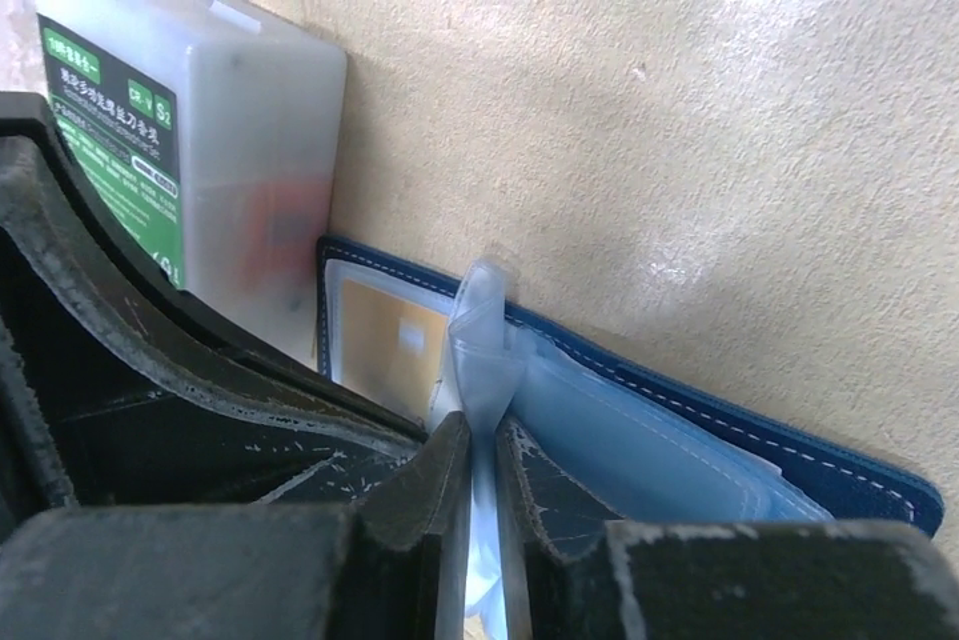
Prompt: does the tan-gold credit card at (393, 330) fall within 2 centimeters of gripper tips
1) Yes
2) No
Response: 2) No

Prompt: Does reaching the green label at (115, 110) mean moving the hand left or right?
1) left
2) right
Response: 1) left

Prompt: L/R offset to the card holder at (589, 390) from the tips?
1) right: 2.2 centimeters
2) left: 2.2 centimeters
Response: 1) right: 2.2 centimeters

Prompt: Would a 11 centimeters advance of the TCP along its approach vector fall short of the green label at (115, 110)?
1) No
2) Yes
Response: 1) No

